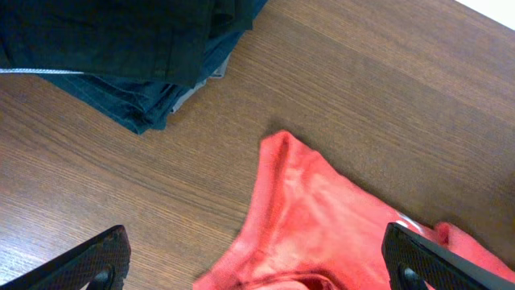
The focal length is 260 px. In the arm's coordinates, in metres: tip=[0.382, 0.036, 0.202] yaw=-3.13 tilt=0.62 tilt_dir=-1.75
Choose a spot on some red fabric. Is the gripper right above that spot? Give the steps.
Red fabric: pixel (306, 246)
Going straight down, the gripper lands at: (231, 202)
Gap right in the picture: about 0.088 m
Gap up in the picture: about -0.048 m
Picture right, in the arm's axes = (cos(yaw), sin(yaw)) = (cos(-3.13), sin(-3.13)) = (-1.000, -0.012)
Picture up, in the arm's axes = (-sin(yaw), cos(yaw)) = (0.012, -1.000)
Move = gap right * picture right + gap up * picture up = 0.088 * (-1.000, -0.012) + (-0.048) * (0.012, -1.000) = (-0.089, 0.047) m
New position = tip + move = (0.382, 0.036) + (-0.089, 0.047) = (0.293, 0.083) m
Length of the move = sqrt((-0.089)^2 + 0.047^2) = 0.101 m
Lined up (within 0.02 m)? 0.101 >= 0.02, so no
